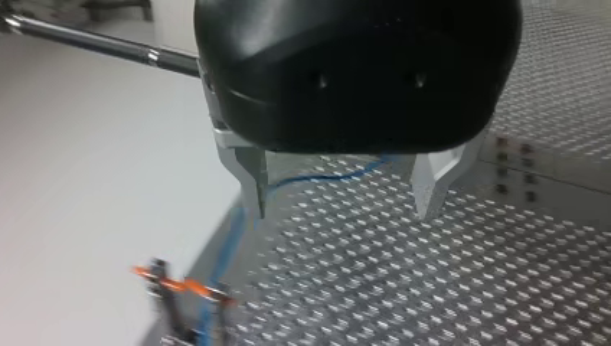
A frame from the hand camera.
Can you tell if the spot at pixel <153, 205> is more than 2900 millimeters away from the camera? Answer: No
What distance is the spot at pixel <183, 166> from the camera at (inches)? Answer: 59.3 inches
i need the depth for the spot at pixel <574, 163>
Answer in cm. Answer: 51.9 centimeters
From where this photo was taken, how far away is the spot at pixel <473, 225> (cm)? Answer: 42.9 centimeters
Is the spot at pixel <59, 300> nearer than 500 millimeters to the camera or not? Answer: No
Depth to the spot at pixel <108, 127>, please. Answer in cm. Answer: 160.5 centimeters
